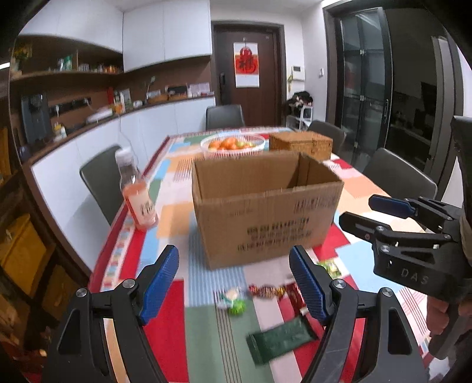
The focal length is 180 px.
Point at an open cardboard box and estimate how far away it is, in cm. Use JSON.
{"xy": [265, 206], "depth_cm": 23.8}
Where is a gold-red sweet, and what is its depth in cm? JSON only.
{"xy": [267, 290], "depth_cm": 25.2}
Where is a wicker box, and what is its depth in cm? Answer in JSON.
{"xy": [301, 142], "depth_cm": 61.7}
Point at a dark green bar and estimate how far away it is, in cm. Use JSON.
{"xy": [280, 339], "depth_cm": 18.9}
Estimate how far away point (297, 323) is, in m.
0.206
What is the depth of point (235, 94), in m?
2.164
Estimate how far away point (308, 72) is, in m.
1.813
